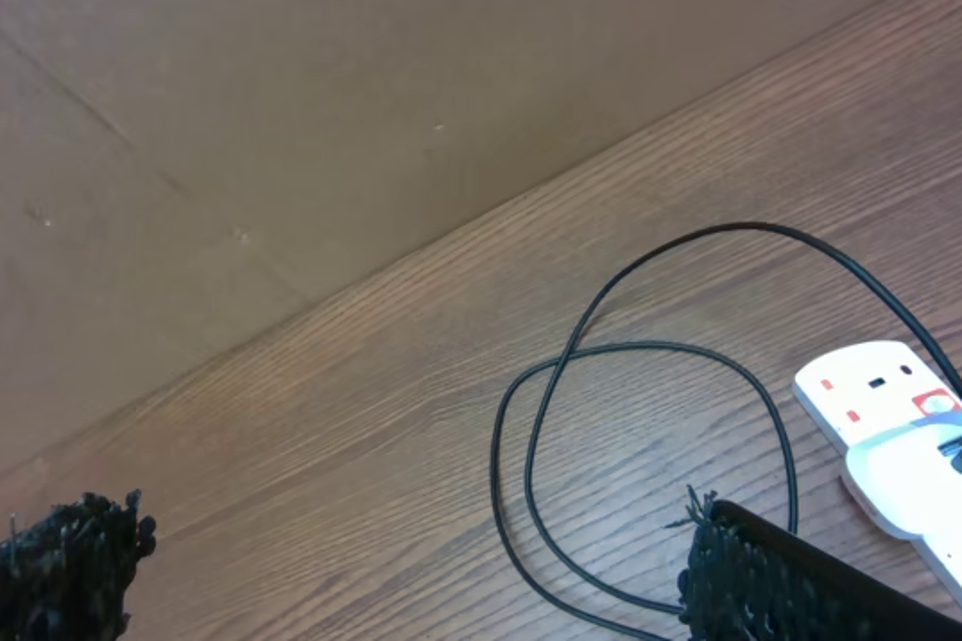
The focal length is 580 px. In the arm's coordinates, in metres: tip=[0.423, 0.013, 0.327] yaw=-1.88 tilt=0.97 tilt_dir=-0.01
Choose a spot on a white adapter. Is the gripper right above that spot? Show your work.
White adapter: at (891, 416)
Going straight down, the gripper lands at: (630, 596)
Offset right in the picture ≈ 0.159 m
Offset up in the picture ≈ 0.091 m
Picture right, in the arm's axes = (cos(yaw), sin(yaw)) = (cos(-1.88), sin(-1.88)) = (-0.304, -0.953)
Picture up, in the arm's axes = (-sin(yaw), cos(yaw)) = (0.953, -0.304)
Move = offset right · picture right + offset up · picture up = 0.159 · (-0.304, -0.953) + 0.091 · (0.953, -0.304) = (0.038, -0.179) m
New position = tip + move = (0.423, 0.013) + (0.038, -0.179) = (0.461, -0.166) m
Length of the move = √(0.038² + (-0.179)²) = 0.183 m
Lined up (within 0.02 m)? 0.183 ≥ 0.02, so no
